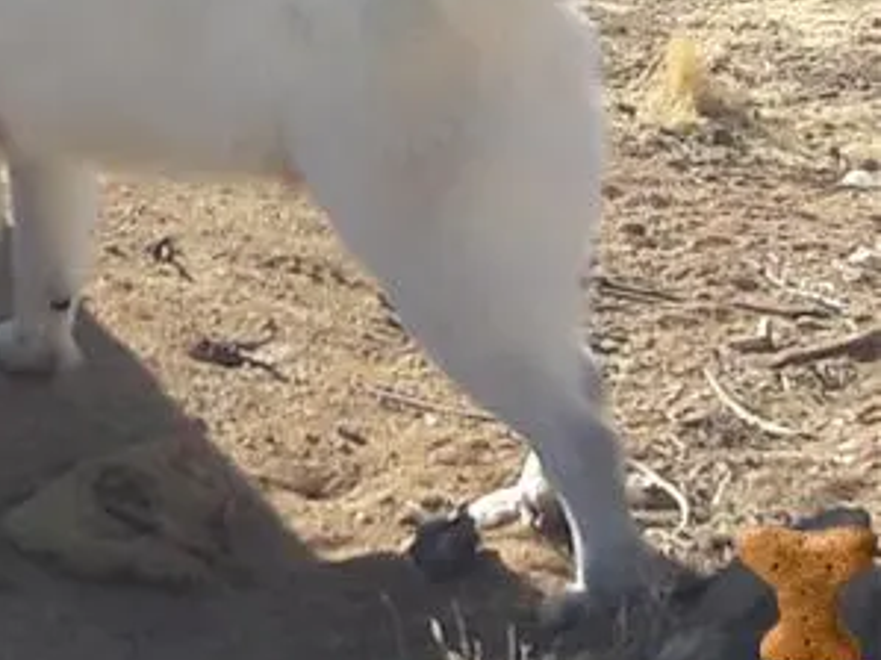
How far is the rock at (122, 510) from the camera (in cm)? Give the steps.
Opposite edges: (1, 519), (231, 540)
Physical size ≈ 36.3 cm
Apparent size = sqrt((231 - 1)^2 + (540 - 519)^2) = 231 px
Focal length ≈ 3010 px
Depth = focal length * physical size / apparent size = 3010 * 36.3 / 231 = 473.0 cm
